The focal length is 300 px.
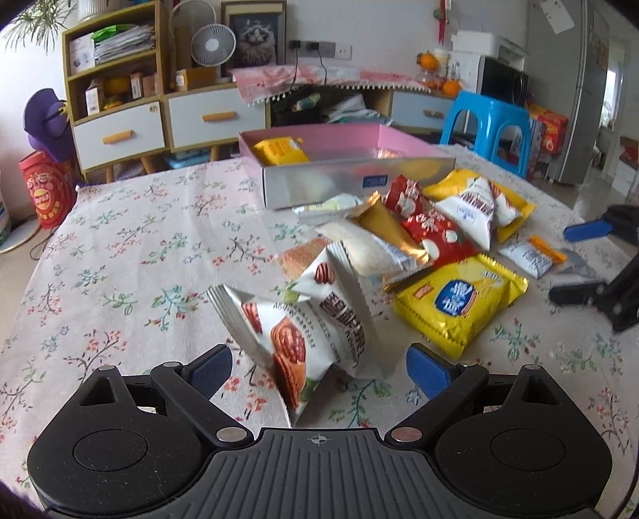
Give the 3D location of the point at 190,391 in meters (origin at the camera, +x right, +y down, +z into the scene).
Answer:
(-0.038, 0.034, 0.077)

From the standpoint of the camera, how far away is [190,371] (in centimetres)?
9.6

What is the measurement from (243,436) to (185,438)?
0.014 m

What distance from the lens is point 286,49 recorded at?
1.048 metres

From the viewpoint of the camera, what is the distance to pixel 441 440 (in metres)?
0.055

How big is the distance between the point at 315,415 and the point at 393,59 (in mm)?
1644

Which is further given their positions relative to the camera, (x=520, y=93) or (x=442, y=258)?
(x=520, y=93)

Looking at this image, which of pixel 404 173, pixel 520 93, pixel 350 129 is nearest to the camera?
pixel 404 173

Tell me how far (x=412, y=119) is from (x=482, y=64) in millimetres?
534

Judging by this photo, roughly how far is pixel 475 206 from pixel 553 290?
10.6cm

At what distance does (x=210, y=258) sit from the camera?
0.242 m

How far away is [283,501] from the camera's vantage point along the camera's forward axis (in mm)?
41

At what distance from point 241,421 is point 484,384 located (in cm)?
11.6

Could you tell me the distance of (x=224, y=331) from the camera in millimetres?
184

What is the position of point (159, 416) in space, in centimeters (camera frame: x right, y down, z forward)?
(-4.0, 3.5, 6.0)

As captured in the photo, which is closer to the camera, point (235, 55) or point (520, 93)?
point (235, 55)

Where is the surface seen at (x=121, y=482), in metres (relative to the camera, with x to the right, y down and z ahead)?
(-0.038, 0.040, 0.037)

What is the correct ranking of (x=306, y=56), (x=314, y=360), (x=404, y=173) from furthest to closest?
(x=306, y=56), (x=404, y=173), (x=314, y=360)

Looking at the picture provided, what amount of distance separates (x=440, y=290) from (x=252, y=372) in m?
0.130

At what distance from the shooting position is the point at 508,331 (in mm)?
178

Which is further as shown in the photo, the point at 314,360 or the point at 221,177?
the point at 221,177

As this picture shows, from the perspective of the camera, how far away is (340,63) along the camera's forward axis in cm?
118.0

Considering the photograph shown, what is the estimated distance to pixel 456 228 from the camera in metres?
0.214
